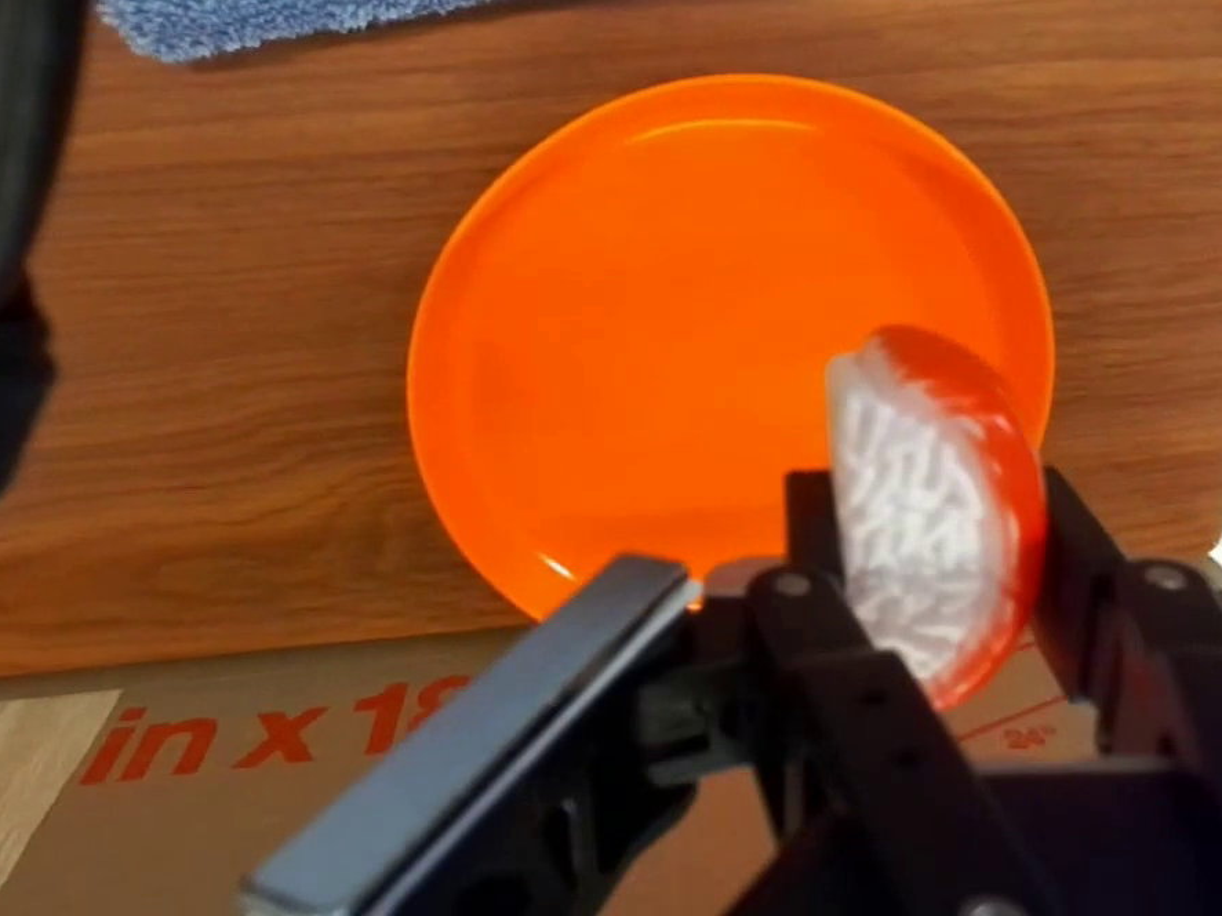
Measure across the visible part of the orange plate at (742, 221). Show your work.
Actual span: about 17.8 cm
Opposite edges: (415, 449), (998, 195)
Apparent span = sqrt((998 - 415)^2 + (449 - 195)^2) = 636 px
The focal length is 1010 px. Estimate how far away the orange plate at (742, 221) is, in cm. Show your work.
Depth = focal length * actual span / apparent span = 1010 * 17.8 / 636 = 28.3 cm
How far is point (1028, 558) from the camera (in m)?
0.147
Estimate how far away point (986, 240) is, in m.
0.289
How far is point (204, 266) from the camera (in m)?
0.278
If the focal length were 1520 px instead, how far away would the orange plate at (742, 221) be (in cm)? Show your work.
Depth = focal length * actual span / apparent span = 1520 * 17.8 / 636 = 42.5 cm
